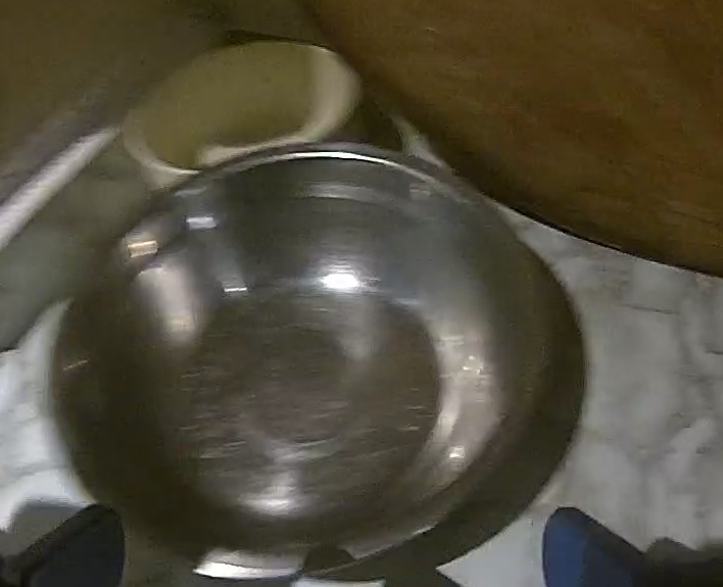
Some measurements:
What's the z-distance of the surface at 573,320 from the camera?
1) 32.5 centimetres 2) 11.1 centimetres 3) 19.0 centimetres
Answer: 1) 32.5 centimetres
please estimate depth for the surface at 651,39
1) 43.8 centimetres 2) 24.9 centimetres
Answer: 2) 24.9 centimetres
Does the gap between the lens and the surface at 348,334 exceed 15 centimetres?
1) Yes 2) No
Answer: 1) Yes
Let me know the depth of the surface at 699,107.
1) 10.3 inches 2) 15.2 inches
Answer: 1) 10.3 inches
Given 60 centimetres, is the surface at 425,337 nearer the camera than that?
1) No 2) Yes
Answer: 2) Yes
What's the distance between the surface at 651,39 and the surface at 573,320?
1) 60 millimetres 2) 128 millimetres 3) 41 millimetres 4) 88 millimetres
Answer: 2) 128 millimetres
